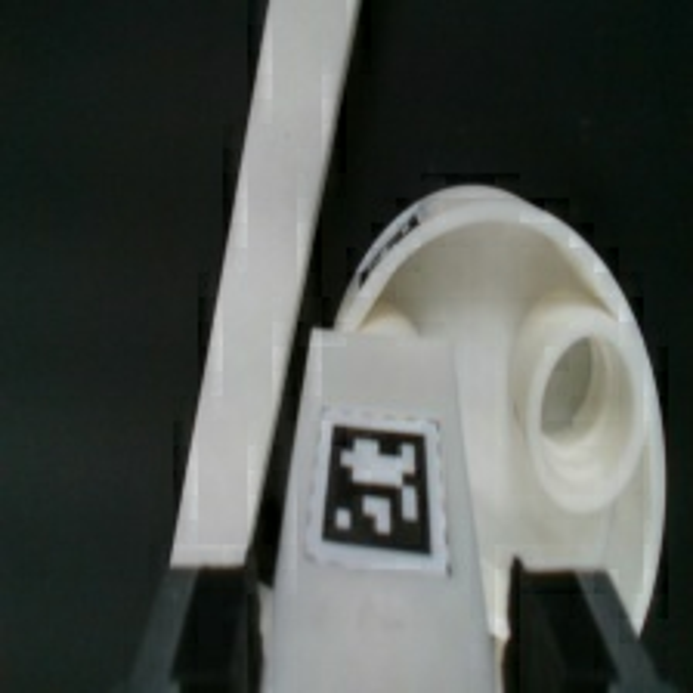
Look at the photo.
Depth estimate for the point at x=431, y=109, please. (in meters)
0.151
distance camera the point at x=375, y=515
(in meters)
0.090
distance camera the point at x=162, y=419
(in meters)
0.169
